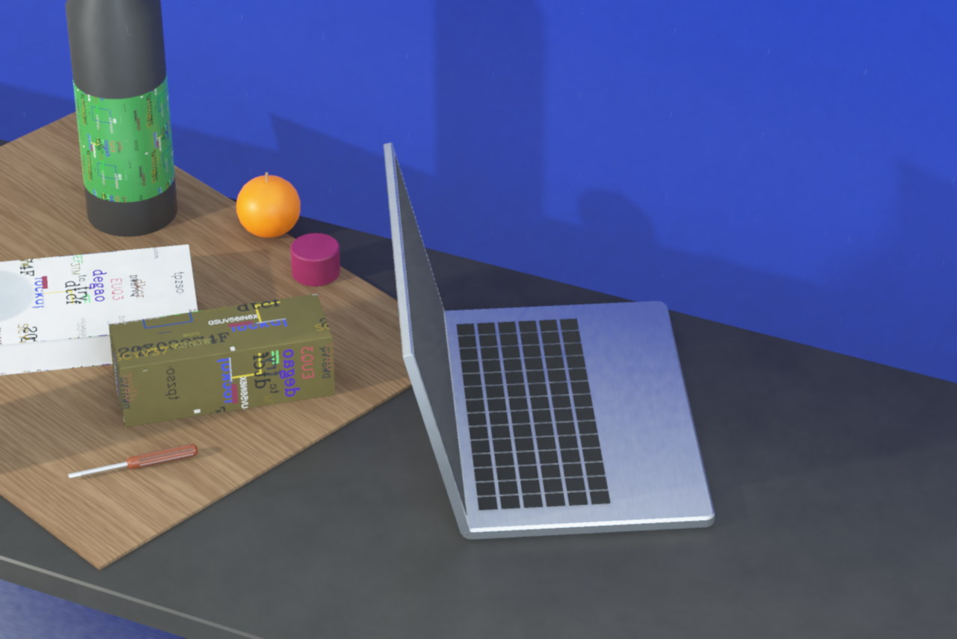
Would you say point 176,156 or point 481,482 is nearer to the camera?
point 481,482

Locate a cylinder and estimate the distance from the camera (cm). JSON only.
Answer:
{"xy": [315, 260], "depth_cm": 250.6}

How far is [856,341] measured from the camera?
9.179ft

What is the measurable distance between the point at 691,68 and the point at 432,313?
0.49 m

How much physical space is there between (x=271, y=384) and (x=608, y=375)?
0.985 ft

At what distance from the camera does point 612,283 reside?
113.78 inches

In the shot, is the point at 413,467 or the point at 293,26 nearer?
the point at 413,467

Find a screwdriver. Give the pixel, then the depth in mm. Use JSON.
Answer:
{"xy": [148, 459], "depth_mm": 2302}

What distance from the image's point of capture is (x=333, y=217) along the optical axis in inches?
118.29

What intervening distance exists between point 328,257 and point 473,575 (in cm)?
43.2

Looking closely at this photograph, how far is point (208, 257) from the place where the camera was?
8.408 feet

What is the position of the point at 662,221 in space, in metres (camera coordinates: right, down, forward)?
(0.193, -0.102, 2.817)

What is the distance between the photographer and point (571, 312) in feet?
8.12

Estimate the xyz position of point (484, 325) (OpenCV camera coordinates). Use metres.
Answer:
(0.005, 0.005, 2.458)

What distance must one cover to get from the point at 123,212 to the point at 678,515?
663 mm

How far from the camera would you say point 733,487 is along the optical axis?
90.17 inches

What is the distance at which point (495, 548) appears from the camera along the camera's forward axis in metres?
2.23

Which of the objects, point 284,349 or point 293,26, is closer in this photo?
point 284,349

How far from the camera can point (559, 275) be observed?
114.77 inches
